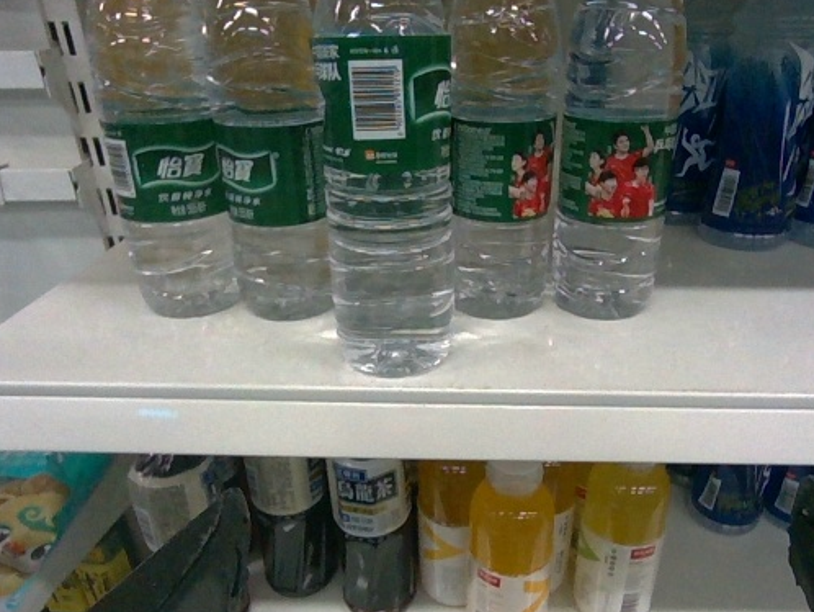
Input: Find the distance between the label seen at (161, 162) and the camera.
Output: 14.1 in, roughly.
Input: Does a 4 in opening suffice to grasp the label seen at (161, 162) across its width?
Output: yep
